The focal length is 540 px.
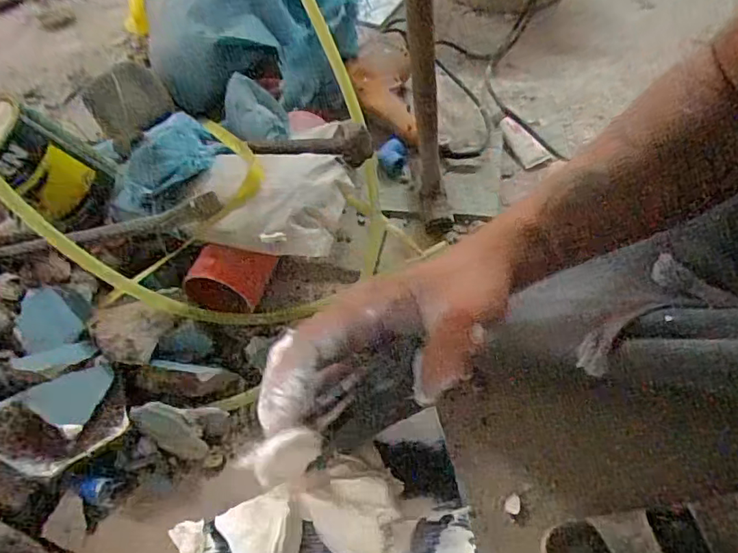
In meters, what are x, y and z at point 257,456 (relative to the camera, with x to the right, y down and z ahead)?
(-0.044, 0.072, 0.214)

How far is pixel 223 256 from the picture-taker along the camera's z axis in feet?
1.902

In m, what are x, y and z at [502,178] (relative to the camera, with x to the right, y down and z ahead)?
(0.180, -0.132, 0.719)

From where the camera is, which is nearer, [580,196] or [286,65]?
[580,196]

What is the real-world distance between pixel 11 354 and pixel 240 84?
15.02 inches

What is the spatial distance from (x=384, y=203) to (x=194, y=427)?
357 mm

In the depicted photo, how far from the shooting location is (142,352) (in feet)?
1.663

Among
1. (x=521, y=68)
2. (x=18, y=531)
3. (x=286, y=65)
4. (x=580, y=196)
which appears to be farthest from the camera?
(x=521, y=68)

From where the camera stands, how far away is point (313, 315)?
1.989 ft

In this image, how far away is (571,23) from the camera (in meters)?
0.944

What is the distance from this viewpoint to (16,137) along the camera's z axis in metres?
0.550

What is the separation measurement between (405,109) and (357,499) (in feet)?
2.038

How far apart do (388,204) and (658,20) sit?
681 millimetres

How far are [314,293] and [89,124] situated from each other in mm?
450

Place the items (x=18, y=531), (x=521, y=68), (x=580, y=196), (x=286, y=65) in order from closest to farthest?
(x=580, y=196) < (x=18, y=531) < (x=286, y=65) < (x=521, y=68)

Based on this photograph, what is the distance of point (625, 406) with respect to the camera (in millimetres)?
466

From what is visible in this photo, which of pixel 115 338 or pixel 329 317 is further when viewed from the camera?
pixel 329 317

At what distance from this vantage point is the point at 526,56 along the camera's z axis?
88.0cm

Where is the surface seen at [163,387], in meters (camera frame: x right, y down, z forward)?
(-0.199, 0.107, 0.517)

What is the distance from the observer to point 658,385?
45.2 centimetres

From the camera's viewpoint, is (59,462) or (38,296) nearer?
(59,462)

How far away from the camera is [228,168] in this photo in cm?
57.3

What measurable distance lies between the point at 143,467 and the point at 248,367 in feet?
0.442
